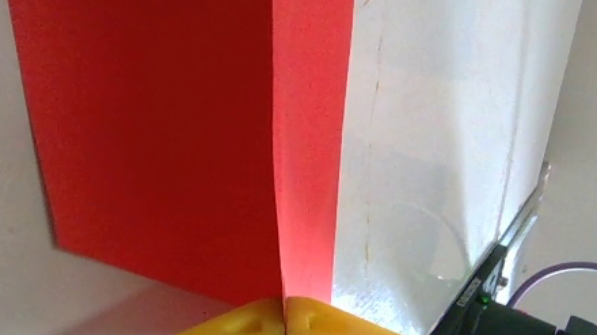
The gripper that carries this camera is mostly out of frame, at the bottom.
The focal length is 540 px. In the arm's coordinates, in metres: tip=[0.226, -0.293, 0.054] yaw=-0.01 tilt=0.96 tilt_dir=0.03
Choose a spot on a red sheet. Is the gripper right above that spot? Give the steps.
Red sheet: pixel (155, 46)
Going straight down, the gripper lands at: (137, 250)
Error right in the picture ≈ -0.008 m (measured in the arm's xy plane; from this camera angle, the point appears right of the landing spot)
Error up in the picture ≈ 0.050 m
Picture right, in the arm's axes = (cos(yaw), sin(yaw)) = (cos(-0.01), sin(-0.01)) = (1.000, -0.010)
Picture up, in the arm's axes = (-sin(yaw), cos(yaw)) = (0.010, 1.000)
Move = error right * picture right + error up * picture up = -0.008 * (1.000, -0.010) + 0.050 * (0.010, 1.000) = (-0.007, 0.050) m
Target = tip + move = (0.226, -0.293) + (-0.007, 0.050) = (0.219, -0.243) m
Distance to move = sqrt((-0.007)^2 + 0.050^2) = 0.050 m
Lined up (within 0.02 m)? 0.050 >= 0.02, so no
